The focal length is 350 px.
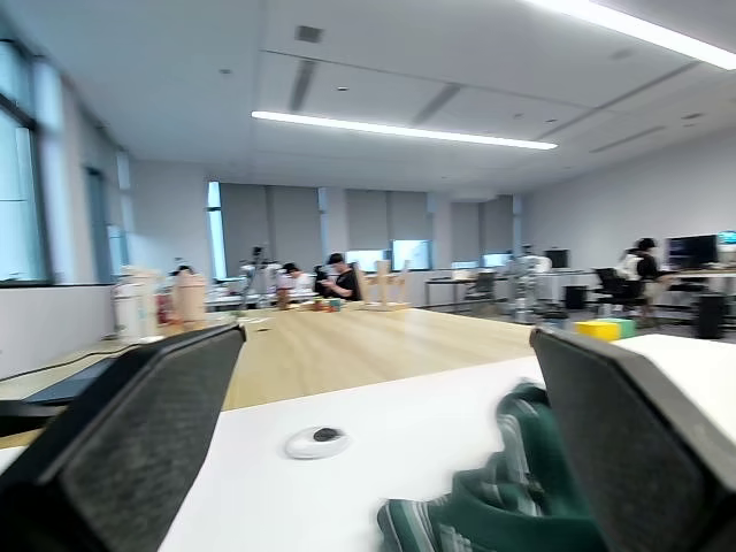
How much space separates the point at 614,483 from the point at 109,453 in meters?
0.08

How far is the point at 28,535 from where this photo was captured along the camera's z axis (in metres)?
0.04

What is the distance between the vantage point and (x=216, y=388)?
7.6 centimetres

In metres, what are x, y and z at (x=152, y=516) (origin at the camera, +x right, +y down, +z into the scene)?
(-0.035, 0.034, 0.054)

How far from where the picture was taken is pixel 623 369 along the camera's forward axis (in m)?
0.06

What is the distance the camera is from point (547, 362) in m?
0.08

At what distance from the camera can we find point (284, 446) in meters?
0.25

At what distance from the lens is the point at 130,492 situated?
0.05 m

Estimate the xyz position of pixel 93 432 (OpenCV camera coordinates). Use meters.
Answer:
(-0.038, 0.018, 0.047)

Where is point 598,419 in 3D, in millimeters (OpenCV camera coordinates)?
(40, 21, 63)

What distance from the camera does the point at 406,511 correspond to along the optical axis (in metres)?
0.17

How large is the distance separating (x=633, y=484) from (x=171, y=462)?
75 millimetres

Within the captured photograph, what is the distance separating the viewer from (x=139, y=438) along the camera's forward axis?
53mm

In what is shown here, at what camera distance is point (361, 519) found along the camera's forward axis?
18.1 cm

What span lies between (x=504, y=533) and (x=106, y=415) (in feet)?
0.56

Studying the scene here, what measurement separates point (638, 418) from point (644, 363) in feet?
0.04

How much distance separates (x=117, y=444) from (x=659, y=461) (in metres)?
0.08
